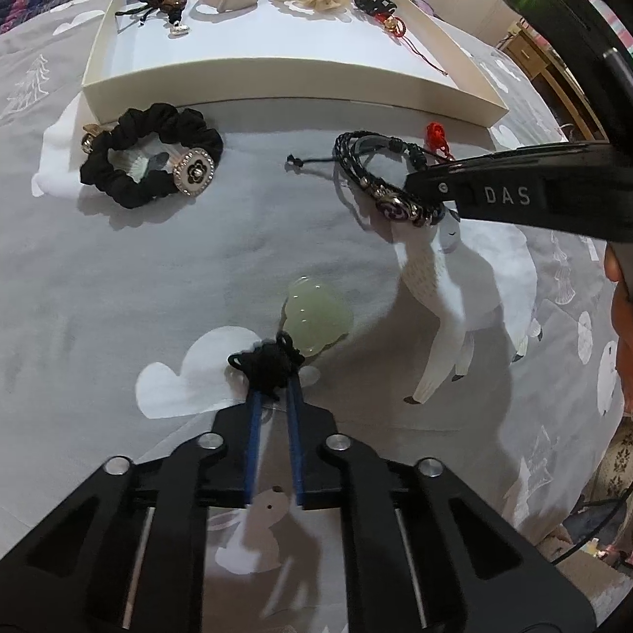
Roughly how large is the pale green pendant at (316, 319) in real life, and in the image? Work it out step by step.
Physical span ≈ 3.3 cm
Endpoints: (290, 285), (335, 343)
Apparent span = √((335 - 290)² + (343 - 285)²) = 73 px
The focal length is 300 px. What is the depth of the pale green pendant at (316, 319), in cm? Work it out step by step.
Depth = focal length · physical span / apparent span = 300 · 3.3 / 73 = 13.6 cm
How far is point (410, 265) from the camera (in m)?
0.149
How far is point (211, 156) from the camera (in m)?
0.131
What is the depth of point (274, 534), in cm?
11.6
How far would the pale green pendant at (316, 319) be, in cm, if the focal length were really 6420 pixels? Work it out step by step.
Depth = focal length · physical span / apparent span = 6420 · 3.3 / 73 = 290.2 cm
